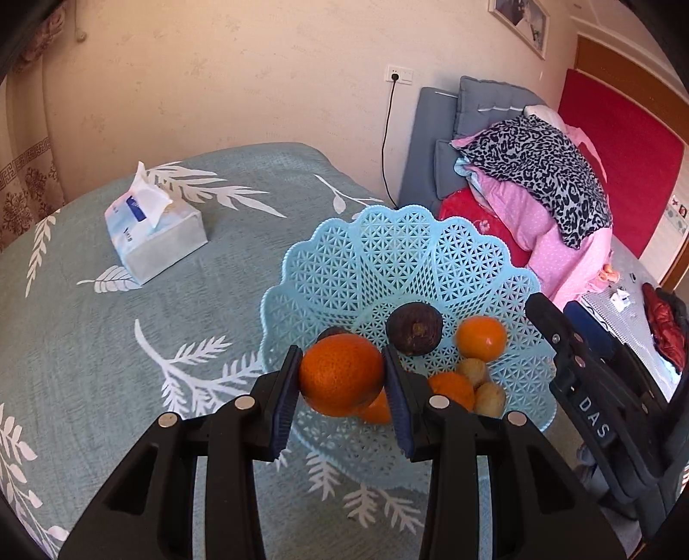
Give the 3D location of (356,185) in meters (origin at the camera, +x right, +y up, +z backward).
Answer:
(0.023, 0.148, -0.376)

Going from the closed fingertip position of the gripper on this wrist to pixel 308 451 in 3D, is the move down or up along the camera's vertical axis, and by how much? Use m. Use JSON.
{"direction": "down", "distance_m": 0.073}

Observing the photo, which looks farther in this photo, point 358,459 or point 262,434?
point 358,459

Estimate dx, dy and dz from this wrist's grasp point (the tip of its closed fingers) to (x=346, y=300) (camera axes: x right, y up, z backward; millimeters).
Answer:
(5, 22, -87)

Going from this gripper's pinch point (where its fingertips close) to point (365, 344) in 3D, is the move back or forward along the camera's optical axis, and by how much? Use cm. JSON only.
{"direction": "back", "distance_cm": 2.2}

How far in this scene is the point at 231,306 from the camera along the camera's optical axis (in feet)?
0.70

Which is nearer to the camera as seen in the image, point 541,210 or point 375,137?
point 541,210

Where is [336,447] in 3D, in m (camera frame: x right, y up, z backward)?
(-0.002, -0.084, -0.118)

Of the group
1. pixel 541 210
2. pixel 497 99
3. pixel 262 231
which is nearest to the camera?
pixel 262 231

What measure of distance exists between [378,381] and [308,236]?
0.682 ft

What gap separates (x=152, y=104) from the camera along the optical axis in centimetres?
58.8

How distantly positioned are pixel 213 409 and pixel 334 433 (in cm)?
8.8

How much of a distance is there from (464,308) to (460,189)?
4.137ft

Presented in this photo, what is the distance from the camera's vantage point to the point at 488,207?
1.11 meters

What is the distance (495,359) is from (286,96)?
1.11m

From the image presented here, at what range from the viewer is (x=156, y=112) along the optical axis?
0.62m

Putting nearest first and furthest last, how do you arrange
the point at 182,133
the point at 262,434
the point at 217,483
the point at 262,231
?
the point at 217,483 → the point at 262,434 → the point at 262,231 → the point at 182,133

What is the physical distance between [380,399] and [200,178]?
1.242 ft

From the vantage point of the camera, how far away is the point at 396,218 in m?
0.22

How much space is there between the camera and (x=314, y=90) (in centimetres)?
88.5

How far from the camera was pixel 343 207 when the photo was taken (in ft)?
1.08

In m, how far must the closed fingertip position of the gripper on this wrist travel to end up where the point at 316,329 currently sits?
0.06

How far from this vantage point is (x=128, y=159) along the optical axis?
667 mm

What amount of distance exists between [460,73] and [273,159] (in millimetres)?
1529

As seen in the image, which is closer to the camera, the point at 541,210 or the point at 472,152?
the point at 541,210

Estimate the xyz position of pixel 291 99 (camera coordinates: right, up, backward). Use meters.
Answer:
(-0.200, 0.747, -0.871)

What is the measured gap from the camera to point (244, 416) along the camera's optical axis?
0.234ft
